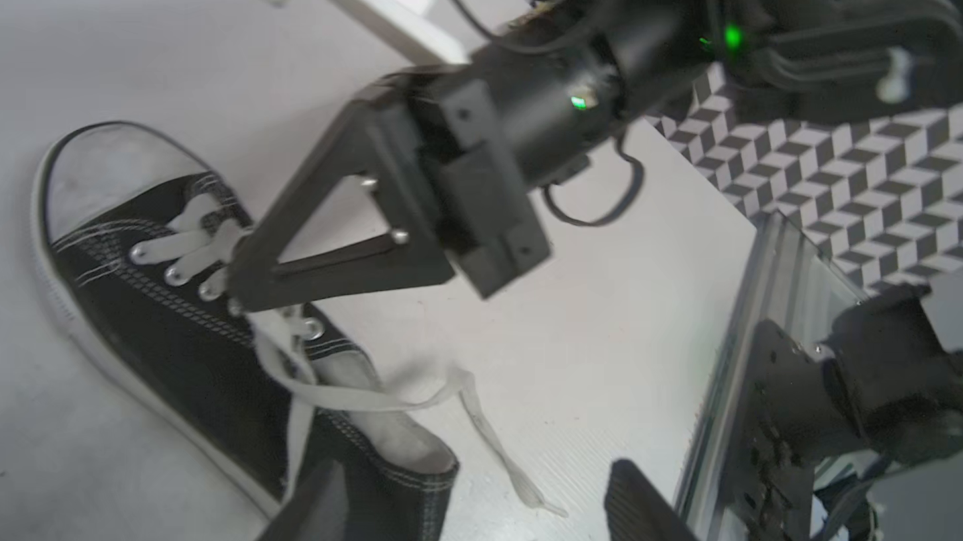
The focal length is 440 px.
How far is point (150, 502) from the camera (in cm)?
19.3
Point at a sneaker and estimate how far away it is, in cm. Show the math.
Pixel: (150, 326)
Opposite edges: (36, 179), (447, 507)
Span in pixels = √((447 − 36)² + (507 − 179)²) = 526 px
Physical span ≈ 24.3 cm
Distance = focal length × physical span / span in pixels = 440 × 24.3 / 526 = 20.3 cm
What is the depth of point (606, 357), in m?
0.340
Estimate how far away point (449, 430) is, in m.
0.263
